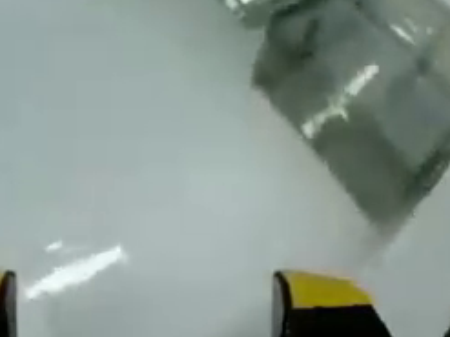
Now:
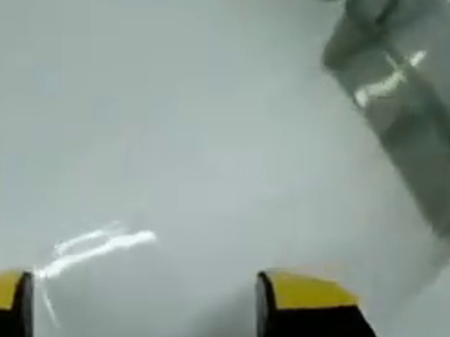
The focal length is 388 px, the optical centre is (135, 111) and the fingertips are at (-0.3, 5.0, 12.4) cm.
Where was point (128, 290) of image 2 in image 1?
[104, 302]
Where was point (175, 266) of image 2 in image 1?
[148, 281]
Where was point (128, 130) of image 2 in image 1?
[91, 162]
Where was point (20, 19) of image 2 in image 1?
out of view
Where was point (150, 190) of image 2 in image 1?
[114, 213]
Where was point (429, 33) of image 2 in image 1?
[351, 48]
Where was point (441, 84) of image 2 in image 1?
[365, 93]
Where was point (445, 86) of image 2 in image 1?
[368, 94]
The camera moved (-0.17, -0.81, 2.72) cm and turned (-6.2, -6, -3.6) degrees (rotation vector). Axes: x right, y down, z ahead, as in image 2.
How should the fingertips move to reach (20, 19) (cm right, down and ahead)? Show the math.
Match in image 1: out of view, so can't triangulate
Depth ≈ 20.0 cm
Right of the camera ≈ -6.2 cm
Down from the camera ≈ -5.0 cm
From the fingertips = (right, down, depth) − fingertips = (-6.2, -5.0, 20.0) − (-0.3, 5.0, 12.4) = (-5.9, -10.0, 7.6) cm
If I closed now, would that point be between the fingertips? no
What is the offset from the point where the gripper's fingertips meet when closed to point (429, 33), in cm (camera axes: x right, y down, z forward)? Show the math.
Match in image 1: (351, 48)
Lens distortion: too large to triangulate
Depth ≈ 15.2 cm
Right of the camera ≈ 14.9 cm
Down from the camera ≈ -4.0 cm
From the fingertips = (right, down, depth) − fingertips = (14.9, -4.0, 15.2) − (-0.3, 5.0, 12.4) = (15.2, -9.0, 2.8) cm
If I closed now, would that point be between the fingertips? no
